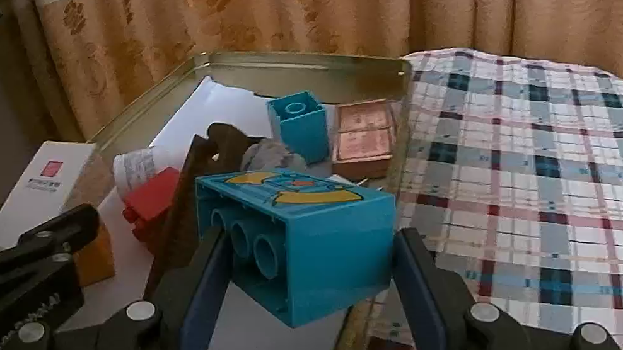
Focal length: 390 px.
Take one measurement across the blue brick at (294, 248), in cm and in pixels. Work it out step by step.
Physical size ~ 4.8 cm
Edges: (232, 248), (391, 248)
Size in the image = 391 - 232 = 159 px
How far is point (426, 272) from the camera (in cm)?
9.2
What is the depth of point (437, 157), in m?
0.278
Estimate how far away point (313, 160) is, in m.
0.261
